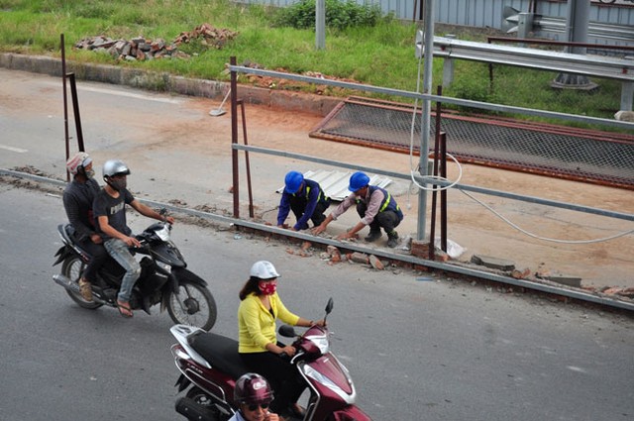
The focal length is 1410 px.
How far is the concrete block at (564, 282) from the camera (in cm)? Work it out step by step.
Opposite edges: (542, 277), (581, 282)
Real size ≈ 36.1 cm
Size in pixels = √((581 - 542)² + (282 - 277)²) = 39 px
Distance = focal length × real size / size in pixels = 1410 × 36.1 / 39 = 1305.2 cm
